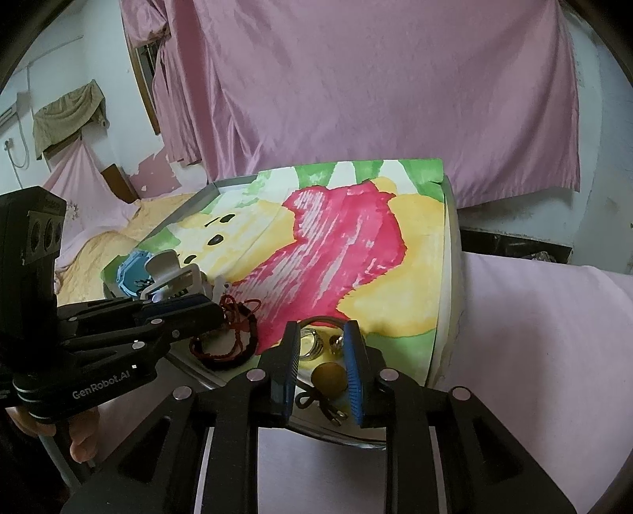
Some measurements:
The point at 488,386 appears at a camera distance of 10.0 cm.
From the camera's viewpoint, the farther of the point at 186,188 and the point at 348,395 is the point at 186,188.
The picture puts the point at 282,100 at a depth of 72.9 cm.
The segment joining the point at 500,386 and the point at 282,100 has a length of 95.4 cm.
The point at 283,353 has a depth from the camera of 9.4 cm.
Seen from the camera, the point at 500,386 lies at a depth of 9.7 cm.
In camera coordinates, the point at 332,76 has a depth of 64.5 cm.
